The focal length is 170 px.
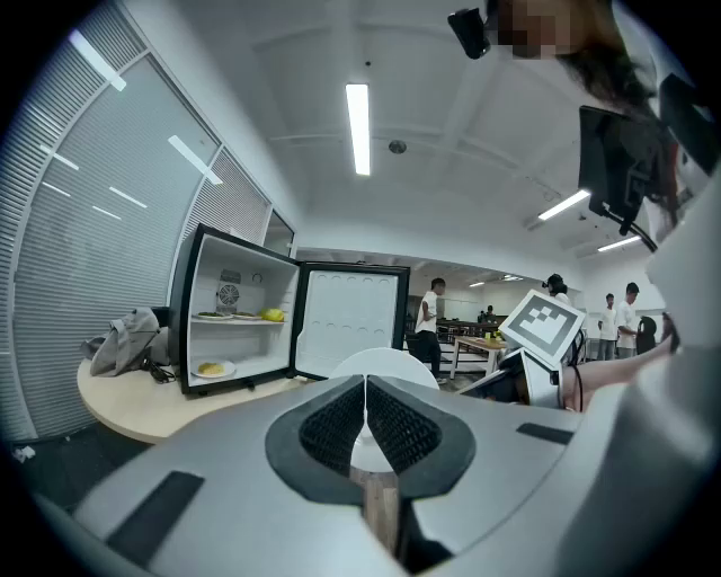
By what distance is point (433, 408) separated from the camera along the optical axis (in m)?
0.06

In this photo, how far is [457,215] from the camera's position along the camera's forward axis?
9.316 ft

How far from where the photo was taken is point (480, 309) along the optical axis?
408.2 cm

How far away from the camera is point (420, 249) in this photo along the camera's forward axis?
9.520 feet

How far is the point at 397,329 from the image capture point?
1.824 feet

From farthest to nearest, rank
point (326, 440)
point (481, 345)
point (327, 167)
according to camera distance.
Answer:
point (327, 167)
point (481, 345)
point (326, 440)

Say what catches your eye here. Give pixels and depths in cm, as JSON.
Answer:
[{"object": "plate", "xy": [383, 364], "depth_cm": 22.5}]

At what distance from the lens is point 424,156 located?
2313 millimetres

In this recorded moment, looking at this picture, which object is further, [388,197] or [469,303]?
[469,303]

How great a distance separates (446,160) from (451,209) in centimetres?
89.7

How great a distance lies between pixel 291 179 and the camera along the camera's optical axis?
98.10 inches

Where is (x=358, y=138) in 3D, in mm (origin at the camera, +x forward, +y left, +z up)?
(1514, 36, 1675)

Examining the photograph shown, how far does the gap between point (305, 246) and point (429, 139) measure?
2.73 meters

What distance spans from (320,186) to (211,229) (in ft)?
11.36

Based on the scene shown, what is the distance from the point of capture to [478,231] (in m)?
2.80

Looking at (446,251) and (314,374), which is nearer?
(314,374)

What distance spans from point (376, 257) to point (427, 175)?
185.2 cm

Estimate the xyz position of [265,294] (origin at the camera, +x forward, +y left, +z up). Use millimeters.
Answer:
(731, 451, -25)
